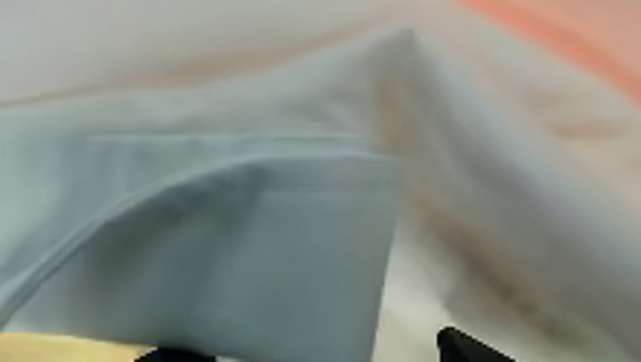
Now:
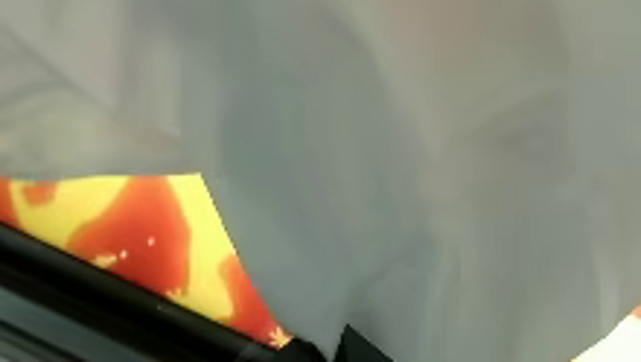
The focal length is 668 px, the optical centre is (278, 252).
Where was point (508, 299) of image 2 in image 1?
out of view
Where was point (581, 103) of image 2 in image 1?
out of view
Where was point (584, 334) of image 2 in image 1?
out of view
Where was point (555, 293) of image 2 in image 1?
out of view
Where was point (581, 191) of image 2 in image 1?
out of view
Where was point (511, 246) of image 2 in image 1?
out of view
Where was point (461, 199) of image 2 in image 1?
out of view
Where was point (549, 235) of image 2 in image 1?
out of view
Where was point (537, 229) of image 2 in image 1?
out of view
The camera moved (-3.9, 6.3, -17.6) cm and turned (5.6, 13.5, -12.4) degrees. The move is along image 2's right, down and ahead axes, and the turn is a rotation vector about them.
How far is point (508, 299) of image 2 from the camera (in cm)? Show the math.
Same point in image 1: out of view, so can't triangulate
Depth by eye ~ 34.9 cm
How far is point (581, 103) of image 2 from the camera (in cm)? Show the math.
Same point in image 1: out of view, so can't triangulate
Depth by eye ~ 31.2 cm
